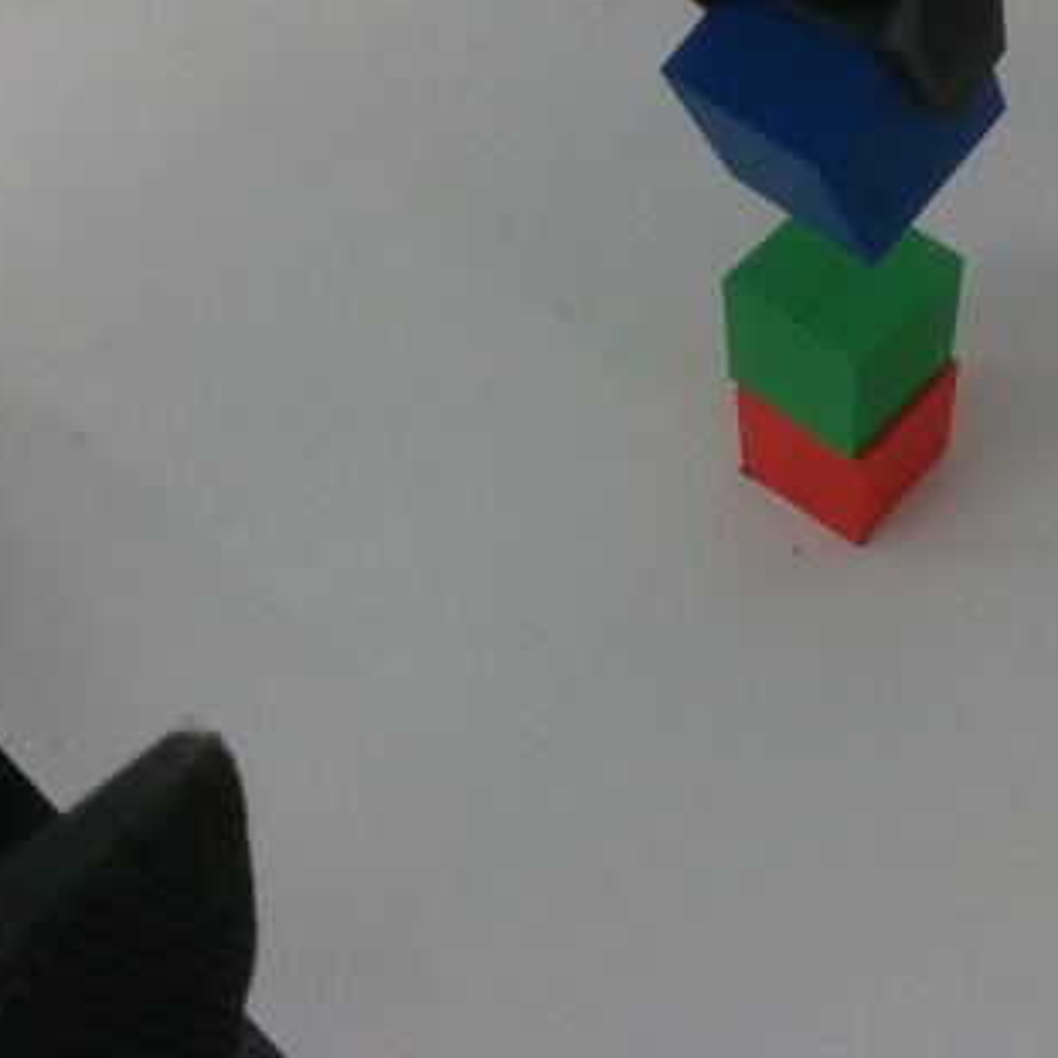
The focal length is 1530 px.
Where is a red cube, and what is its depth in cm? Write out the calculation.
Location: (845, 464)
Edge pixels: (746, 473), (949, 446)
Span in pixels = √((949 − 746)² + (473 − 446)²) = 205 px
Real span ≈ 6.7 cm
Distance = focal length × real span / span in pixels = 1530 × 6.7 / 205 = 50.0 cm
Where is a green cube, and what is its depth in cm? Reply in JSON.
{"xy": [838, 328], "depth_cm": 42.5}
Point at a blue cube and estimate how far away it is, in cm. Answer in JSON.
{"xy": [835, 124], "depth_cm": 31.0}
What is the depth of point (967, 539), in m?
0.497
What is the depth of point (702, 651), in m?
0.483
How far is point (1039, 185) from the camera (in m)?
0.578
